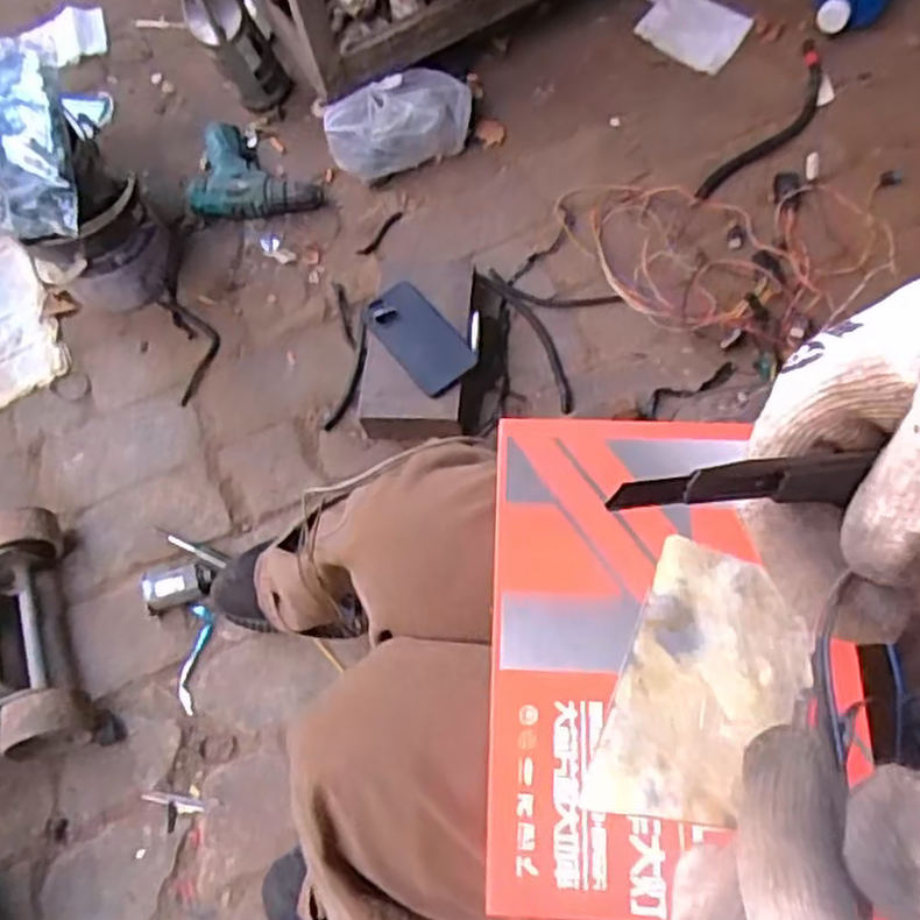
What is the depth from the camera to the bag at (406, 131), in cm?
112.4
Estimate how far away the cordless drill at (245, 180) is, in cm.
115.9
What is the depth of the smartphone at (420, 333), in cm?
98.6
